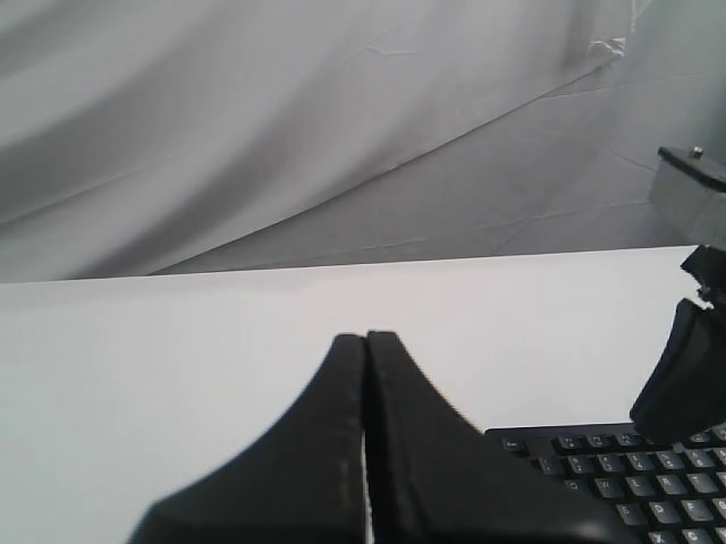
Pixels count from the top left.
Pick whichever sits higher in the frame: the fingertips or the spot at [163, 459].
the fingertips

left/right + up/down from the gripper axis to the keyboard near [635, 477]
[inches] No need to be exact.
right by 5 / down by 4

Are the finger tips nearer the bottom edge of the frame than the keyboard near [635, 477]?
no

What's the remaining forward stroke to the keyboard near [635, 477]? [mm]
96

